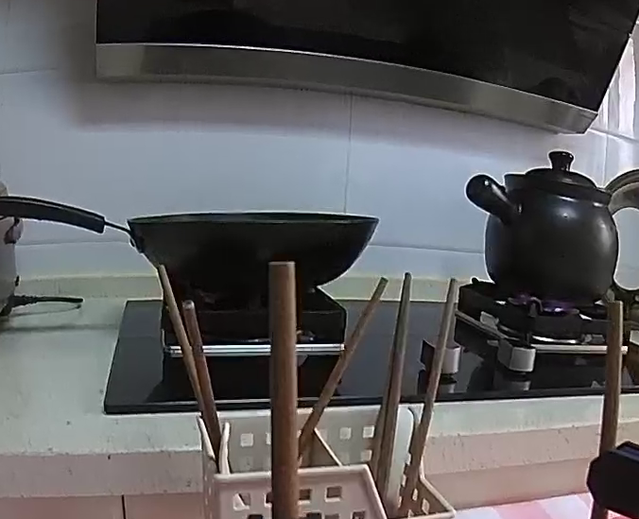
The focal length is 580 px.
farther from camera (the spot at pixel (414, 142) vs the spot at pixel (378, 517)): The spot at pixel (414, 142).
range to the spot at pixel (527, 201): 78.5 centimetres.
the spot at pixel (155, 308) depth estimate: 83.8 centimetres.
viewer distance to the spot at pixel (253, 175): 100.0 centimetres.
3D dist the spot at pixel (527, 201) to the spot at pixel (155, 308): 55.7 centimetres.
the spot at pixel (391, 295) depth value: 104.6 centimetres.
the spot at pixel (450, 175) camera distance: 110.1 centimetres.
